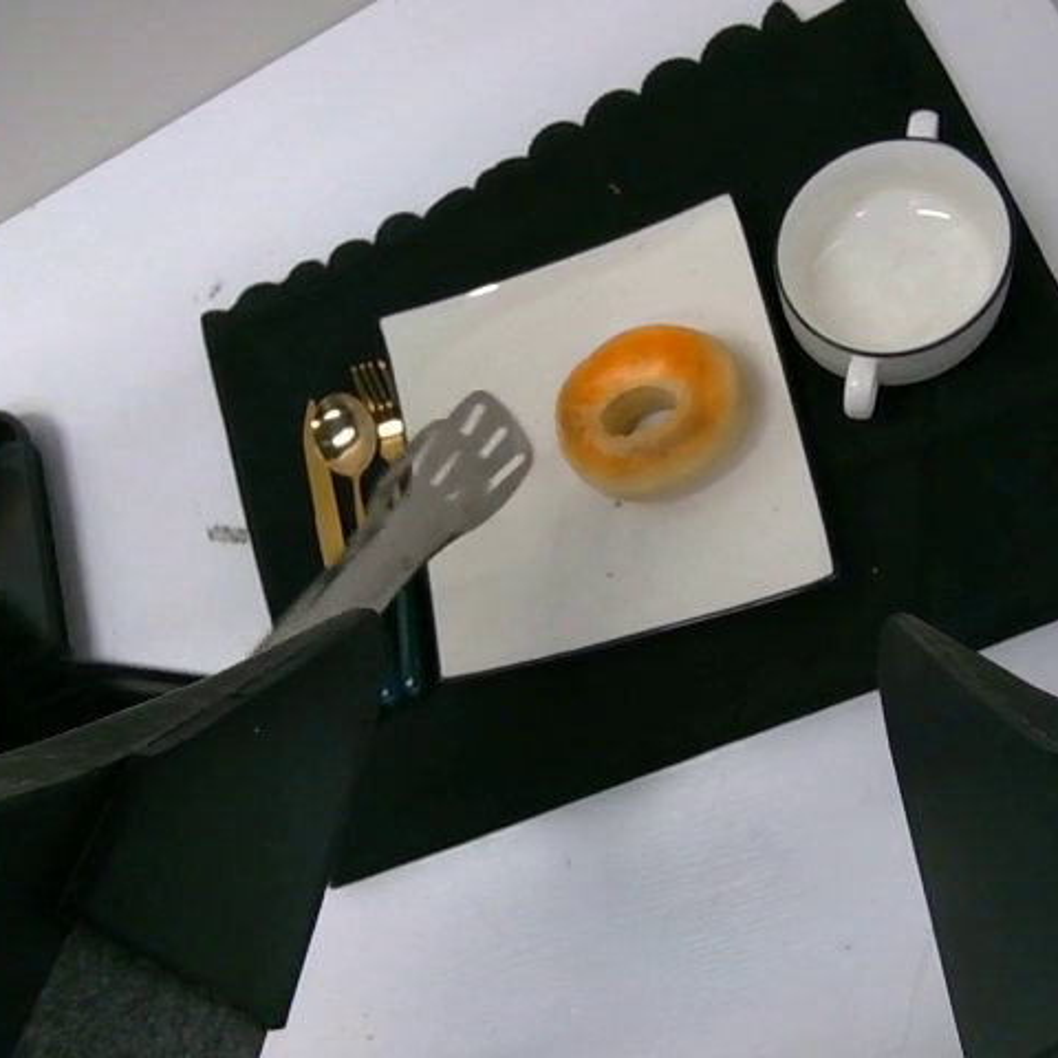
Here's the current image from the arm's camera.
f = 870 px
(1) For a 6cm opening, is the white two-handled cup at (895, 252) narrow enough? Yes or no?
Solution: No.
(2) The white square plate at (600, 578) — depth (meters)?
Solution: Approx. 0.445m.
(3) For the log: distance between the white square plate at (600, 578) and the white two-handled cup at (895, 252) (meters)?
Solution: Approx. 0.219m.
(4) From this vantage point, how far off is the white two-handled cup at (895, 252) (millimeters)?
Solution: Approx. 424mm.
